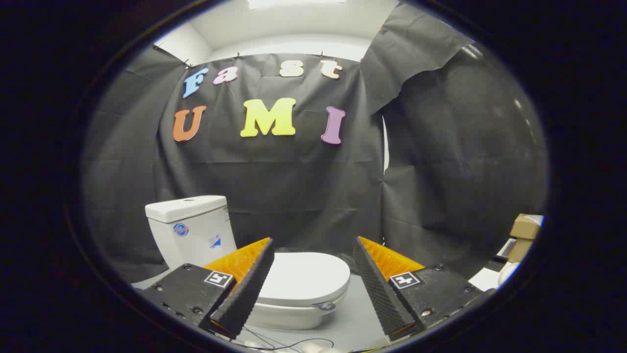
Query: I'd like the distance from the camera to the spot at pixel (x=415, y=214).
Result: It's 0.789m away.
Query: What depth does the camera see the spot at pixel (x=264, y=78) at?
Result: 1.027m or so.
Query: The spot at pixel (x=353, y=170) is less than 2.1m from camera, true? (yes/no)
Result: yes
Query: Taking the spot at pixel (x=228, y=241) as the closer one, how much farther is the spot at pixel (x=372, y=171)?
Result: About 0.607m.
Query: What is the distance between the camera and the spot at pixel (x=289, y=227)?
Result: 1.158m or so.
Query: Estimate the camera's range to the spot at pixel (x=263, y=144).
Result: Its depth is about 1.063m.
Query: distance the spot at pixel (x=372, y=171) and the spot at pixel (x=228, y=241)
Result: About 1.071m, straight-line.
